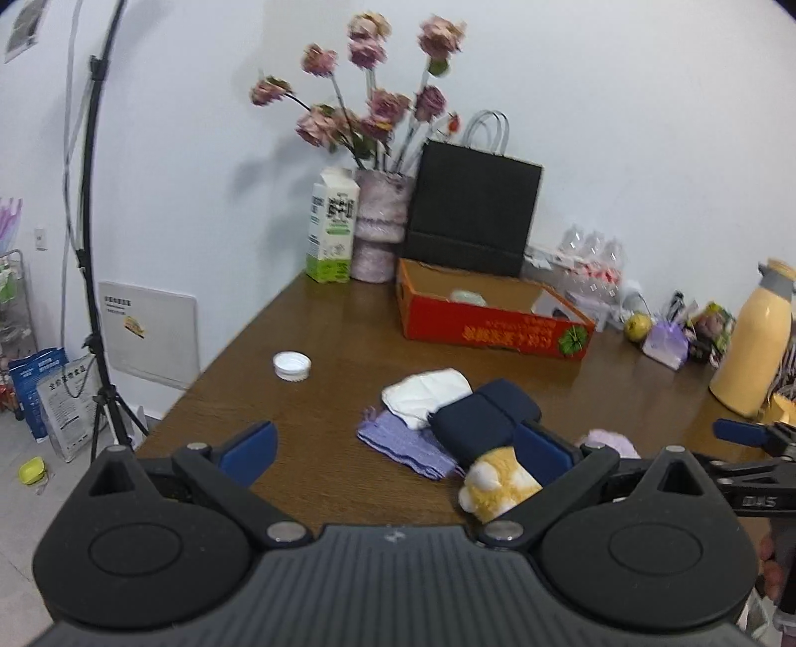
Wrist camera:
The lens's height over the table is 23.5 cm.
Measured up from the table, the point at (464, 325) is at 3.7 cm.
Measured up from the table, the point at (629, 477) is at 17.9 cm.
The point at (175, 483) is 15.7 cm above the table.
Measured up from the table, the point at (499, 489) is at 4.6 cm.
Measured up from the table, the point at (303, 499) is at 0.0 cm.
